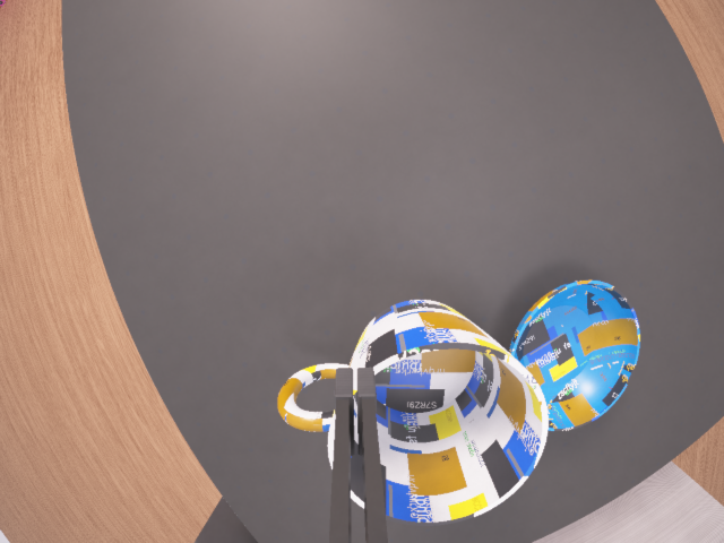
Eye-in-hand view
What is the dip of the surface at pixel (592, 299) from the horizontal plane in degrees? 49
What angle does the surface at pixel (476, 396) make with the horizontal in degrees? 87
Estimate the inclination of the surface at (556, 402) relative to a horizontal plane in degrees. 48
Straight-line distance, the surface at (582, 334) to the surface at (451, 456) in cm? 13.7
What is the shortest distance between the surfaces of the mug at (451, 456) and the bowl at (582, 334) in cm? 0.8
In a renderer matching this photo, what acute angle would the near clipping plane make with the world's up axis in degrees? 84
